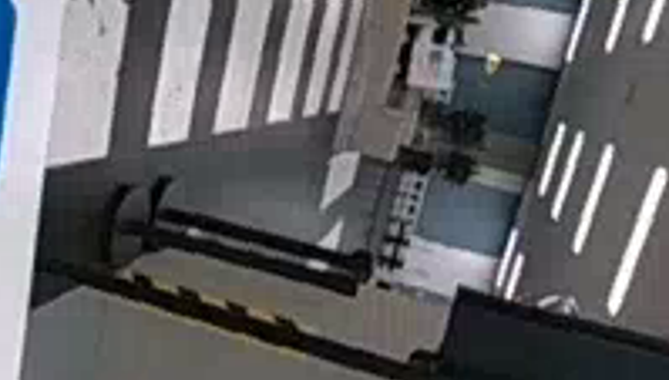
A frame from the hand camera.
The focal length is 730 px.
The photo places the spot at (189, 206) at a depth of 3.34 m.
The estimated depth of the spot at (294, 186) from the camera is 5.59 m.
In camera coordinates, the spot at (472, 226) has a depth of 12.47 m.
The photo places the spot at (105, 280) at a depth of 1.78 m.
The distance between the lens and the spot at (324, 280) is 2.50 m.
